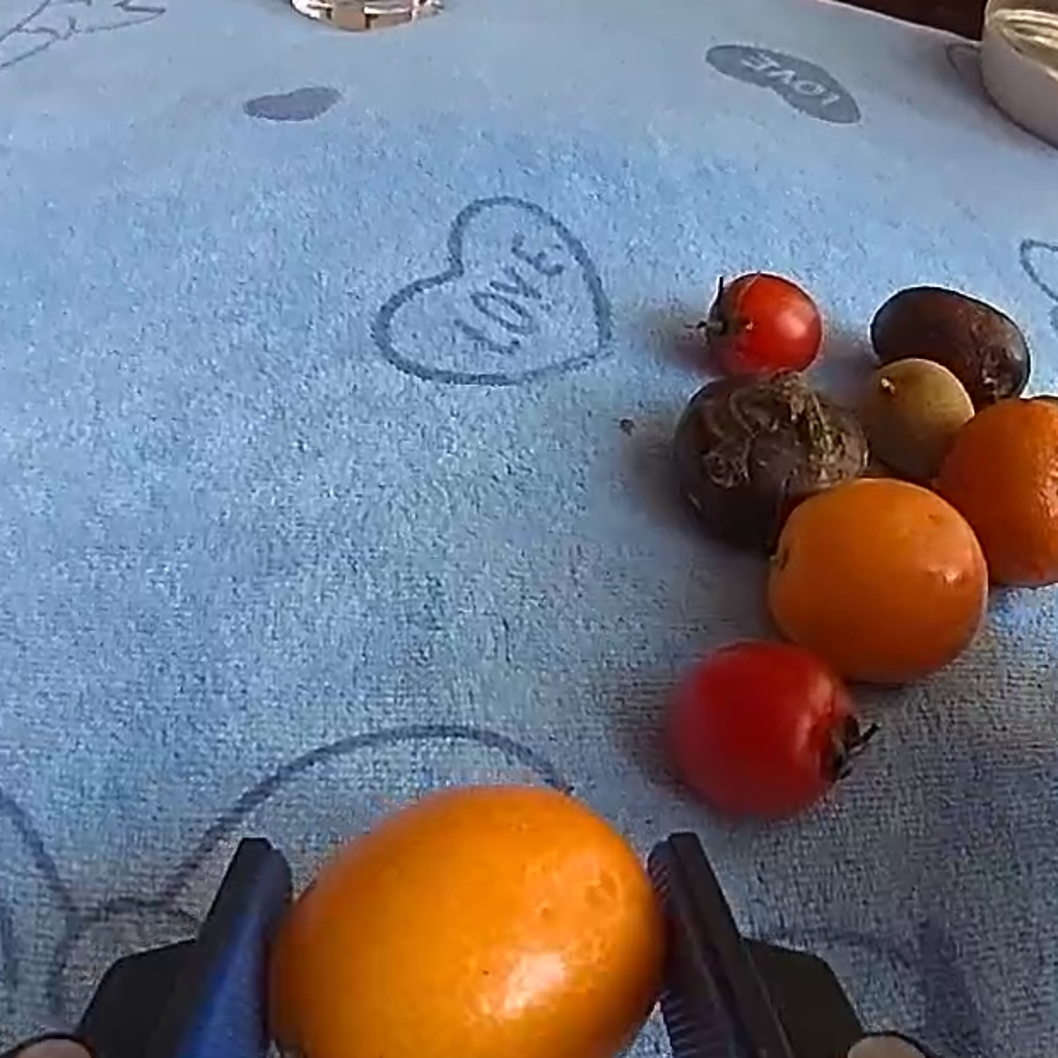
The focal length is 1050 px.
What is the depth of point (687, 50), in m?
0.40
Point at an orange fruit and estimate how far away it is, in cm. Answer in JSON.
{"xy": [474, 959], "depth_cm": 9.5}
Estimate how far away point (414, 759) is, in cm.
16.7
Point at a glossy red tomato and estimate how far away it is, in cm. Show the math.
Location: (768, 728)
Edges: (696, 793), (827, 663)
Size in pixels = √((827 - 696)² + (793 - 663)²) = 185 px
Actual size ≈ 2.9 cm
Distance from the camera = focal length × actual size / size in pixels = 1050 × 2.9 / 185 = 16.5 cm
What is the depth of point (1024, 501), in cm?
19.0
